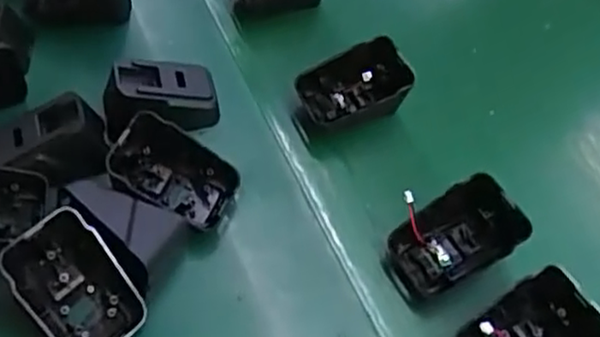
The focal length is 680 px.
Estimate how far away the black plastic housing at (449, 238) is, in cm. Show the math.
Edges: (391, 280), (520, 208)
Physical size ≈ 8.2 cm
Size in the image = √((520 - 391)² + (280 - 208)²) = 148 px
Depth = focal length · physical size / size in the image = 680 · 8.2 / 148 = 37.7 cm
